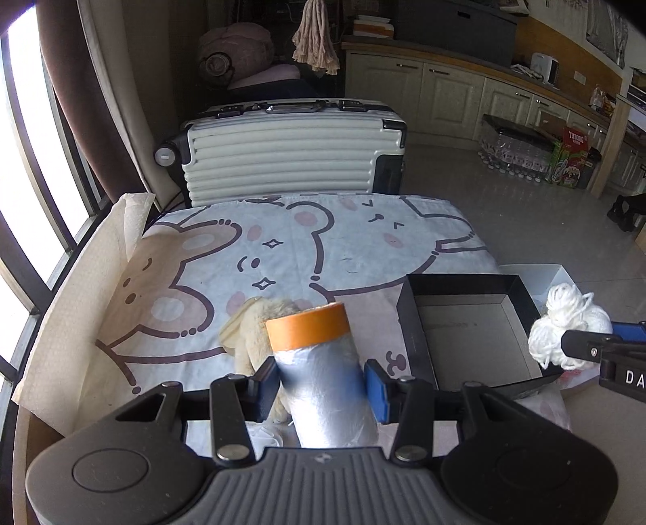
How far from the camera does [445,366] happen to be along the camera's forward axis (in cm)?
38.1

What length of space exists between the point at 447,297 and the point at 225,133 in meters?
0.514

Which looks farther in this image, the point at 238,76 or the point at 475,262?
the point at 238,76

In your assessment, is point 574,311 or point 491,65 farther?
point 491,65

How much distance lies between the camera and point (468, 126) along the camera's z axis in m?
1.282

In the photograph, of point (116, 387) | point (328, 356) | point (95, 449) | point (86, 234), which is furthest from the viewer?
point (86, 234)

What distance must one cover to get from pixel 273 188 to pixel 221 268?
23.9 cm

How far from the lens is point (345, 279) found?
48.8cm

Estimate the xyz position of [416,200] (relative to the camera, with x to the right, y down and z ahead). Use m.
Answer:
(0.214, -0.217, 0.641)

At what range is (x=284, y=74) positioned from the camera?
2.101 feet

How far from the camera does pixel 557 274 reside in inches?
24.92

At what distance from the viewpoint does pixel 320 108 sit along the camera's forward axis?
1.838 ft

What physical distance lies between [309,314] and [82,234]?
0.662m

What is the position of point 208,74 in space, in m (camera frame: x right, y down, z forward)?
(-0.300, -0.582, 0.592)

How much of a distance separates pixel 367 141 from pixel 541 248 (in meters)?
0.759

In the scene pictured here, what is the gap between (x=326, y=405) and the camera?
0.445ft

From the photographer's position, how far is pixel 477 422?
0.226 feet

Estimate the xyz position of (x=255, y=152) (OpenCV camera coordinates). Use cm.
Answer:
(-13.7, -29.6, 56.4)

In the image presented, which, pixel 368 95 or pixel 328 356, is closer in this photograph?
pixel 328 356

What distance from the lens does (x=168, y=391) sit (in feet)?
0.282

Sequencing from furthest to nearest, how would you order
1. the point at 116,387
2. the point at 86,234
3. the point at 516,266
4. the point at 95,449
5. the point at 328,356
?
the point at 516,266
the point at 86,234
the point at 116,387
the point at 328,356
the point at 95,449

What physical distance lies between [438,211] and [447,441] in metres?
0.500

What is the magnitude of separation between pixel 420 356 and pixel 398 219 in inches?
13.85
